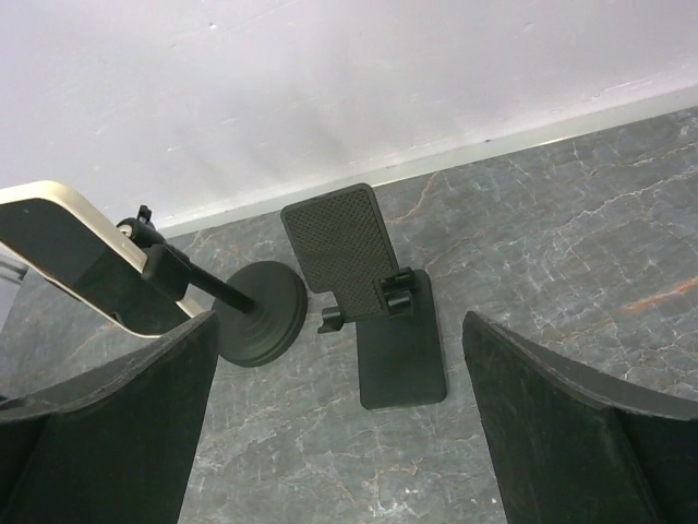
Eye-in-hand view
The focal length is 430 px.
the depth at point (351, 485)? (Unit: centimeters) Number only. 33
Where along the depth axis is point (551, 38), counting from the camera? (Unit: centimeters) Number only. 34
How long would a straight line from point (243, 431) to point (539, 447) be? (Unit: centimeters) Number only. 35
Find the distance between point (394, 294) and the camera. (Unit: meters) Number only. 0.30
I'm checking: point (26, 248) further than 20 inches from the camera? nope
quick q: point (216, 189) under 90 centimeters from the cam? yep
